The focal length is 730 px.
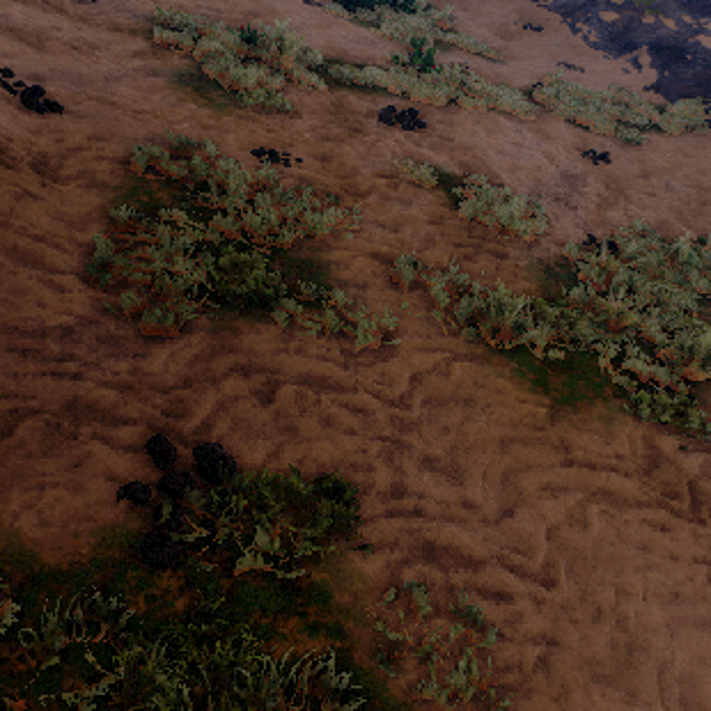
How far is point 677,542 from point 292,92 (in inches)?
280

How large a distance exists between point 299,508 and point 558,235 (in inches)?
210

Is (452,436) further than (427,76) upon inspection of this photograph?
No

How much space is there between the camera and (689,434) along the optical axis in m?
5.28

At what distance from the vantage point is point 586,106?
42.3 ft

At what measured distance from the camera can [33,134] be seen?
6.05 meters

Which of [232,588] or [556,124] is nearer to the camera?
[232,588]

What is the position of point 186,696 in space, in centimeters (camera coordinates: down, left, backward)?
(124, 61, -267)

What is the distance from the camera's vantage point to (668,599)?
12.9 ft

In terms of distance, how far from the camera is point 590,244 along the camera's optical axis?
25.9 feet

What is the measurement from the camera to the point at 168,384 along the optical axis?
4.19 meters

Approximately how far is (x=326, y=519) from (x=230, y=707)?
3.43 feet

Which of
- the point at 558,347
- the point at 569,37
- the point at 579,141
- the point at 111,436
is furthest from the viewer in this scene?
the point at 569,37

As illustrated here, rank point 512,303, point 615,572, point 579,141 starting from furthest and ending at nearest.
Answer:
point 579,141, point 512,303, point 615,572

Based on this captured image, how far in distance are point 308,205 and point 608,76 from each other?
11.6m

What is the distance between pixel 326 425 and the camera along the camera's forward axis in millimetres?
4280

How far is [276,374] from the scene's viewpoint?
4.53 m

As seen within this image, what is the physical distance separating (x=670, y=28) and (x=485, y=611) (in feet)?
56.6

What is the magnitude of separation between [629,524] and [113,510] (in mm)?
2912

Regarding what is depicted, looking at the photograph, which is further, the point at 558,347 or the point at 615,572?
the point at 558,347

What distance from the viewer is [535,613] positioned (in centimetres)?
357

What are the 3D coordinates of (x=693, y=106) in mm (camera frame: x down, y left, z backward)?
(-4751, -6480, -13906)

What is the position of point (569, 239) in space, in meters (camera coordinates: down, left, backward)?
(-1.25, -2.33, -7.89)
